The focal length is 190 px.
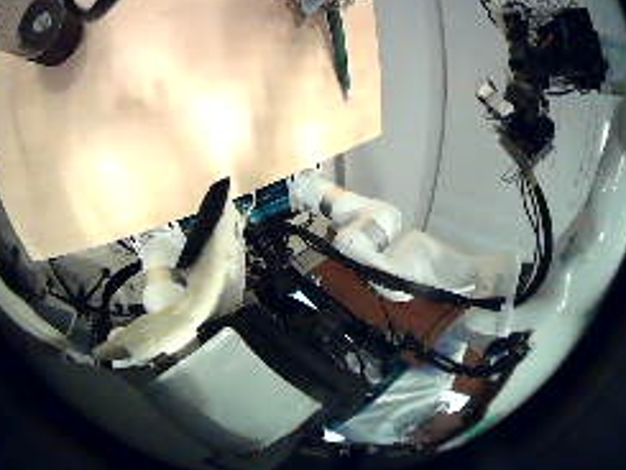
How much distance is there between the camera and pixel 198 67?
0.216 m

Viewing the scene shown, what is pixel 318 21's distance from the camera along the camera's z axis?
0.896ft

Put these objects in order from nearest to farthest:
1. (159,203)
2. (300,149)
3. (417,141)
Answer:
1. (159,203)
2. (300,149)
3. (417,141)

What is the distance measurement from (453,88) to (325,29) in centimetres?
77.4

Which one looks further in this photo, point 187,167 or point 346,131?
point 346,131

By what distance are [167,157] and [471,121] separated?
3.969 ft

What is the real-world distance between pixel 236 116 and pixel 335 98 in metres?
0.305

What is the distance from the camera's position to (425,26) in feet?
1.607

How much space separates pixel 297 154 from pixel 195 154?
0.856ft

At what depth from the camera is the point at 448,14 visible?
37.2 cm

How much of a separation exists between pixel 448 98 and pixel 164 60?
116.2cm

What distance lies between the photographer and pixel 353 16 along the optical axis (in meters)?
0.313

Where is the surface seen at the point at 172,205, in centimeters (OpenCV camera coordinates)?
(-29.2, -3.3, 35.7)

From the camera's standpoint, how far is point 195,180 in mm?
355

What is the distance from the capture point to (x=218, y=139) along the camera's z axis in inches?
13.02

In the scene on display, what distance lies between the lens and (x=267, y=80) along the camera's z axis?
1.013 ft

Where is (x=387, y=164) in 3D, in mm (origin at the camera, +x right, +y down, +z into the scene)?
(525, -443, 1256)

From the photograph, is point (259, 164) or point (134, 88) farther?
point (259, 164)

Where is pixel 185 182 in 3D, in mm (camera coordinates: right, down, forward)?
(-262, -84, 345)

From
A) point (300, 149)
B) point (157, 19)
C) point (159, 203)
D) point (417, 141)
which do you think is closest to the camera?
point (157, 19)

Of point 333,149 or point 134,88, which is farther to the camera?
point 333,149

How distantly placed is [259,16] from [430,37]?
932 mm

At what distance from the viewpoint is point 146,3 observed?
0.078 m
